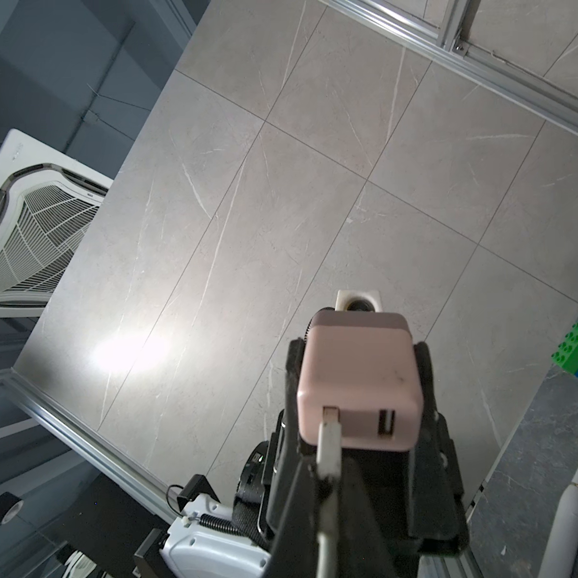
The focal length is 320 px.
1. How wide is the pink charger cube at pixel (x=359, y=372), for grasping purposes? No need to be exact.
around 4 cm
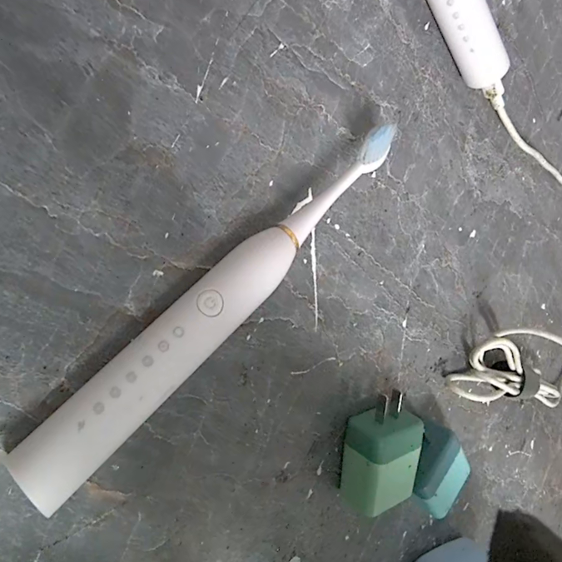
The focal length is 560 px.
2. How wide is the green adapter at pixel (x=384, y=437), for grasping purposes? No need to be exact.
around 4 cm
